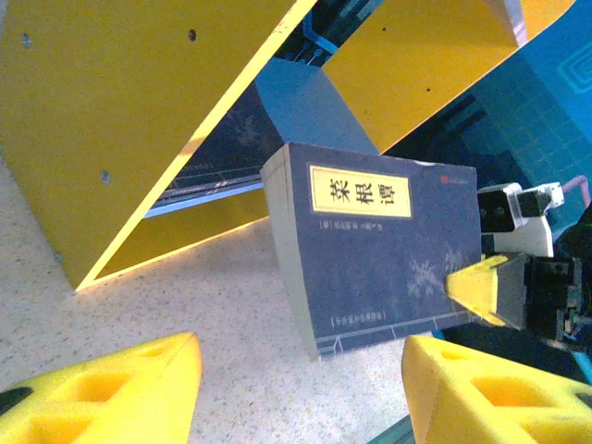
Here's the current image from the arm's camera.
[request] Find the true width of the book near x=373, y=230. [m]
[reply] 0.128 m
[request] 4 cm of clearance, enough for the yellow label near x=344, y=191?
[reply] Yes
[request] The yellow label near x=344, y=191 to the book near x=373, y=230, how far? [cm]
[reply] 3.4 cm
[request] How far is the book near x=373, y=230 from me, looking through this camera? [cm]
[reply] 24.9 cm
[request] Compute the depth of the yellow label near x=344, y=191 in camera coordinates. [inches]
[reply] 9.5 in
